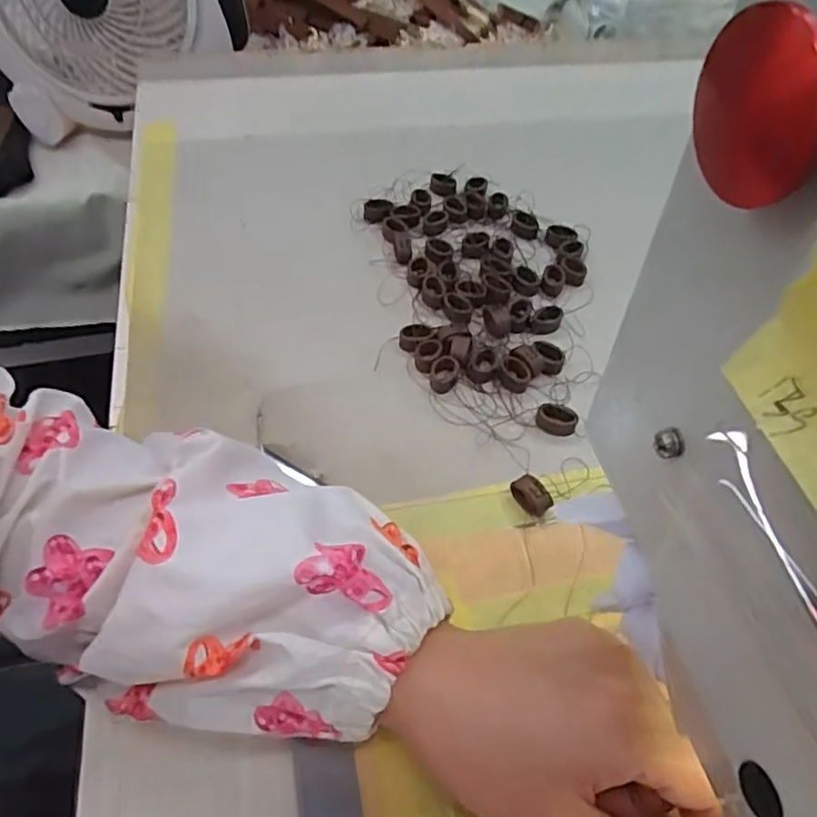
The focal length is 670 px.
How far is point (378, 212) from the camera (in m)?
0.465
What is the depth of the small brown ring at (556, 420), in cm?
35.3
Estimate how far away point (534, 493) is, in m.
0.317
